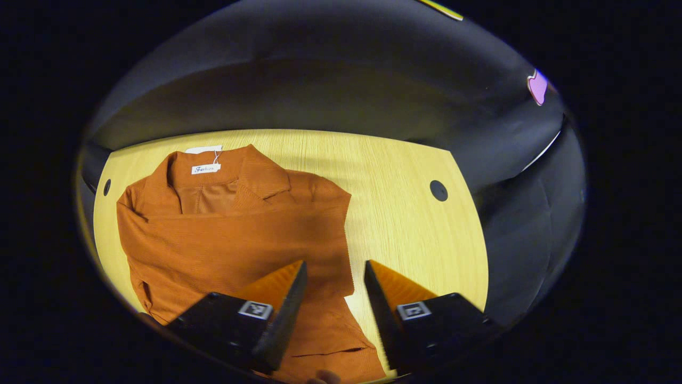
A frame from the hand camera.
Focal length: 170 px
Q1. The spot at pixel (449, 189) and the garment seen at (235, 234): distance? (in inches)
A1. around 19.8 in

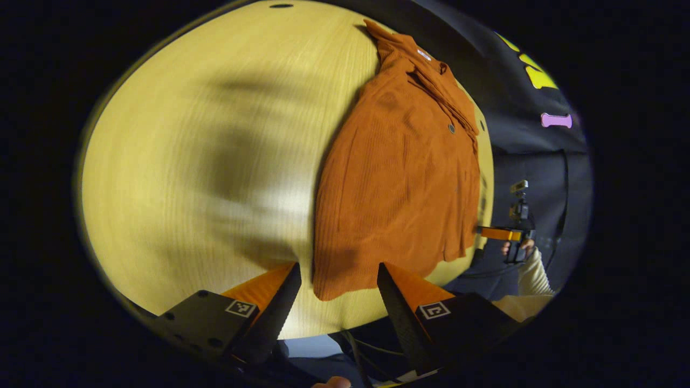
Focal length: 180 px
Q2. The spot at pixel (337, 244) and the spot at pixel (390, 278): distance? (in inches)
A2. around 2.7 in

